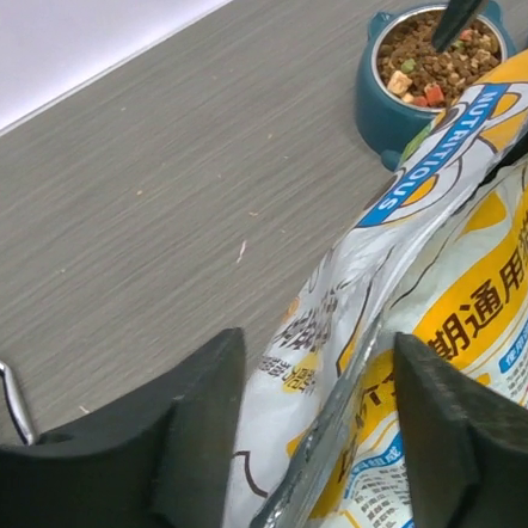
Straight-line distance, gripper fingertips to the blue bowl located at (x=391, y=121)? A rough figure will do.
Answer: 0.36 meters
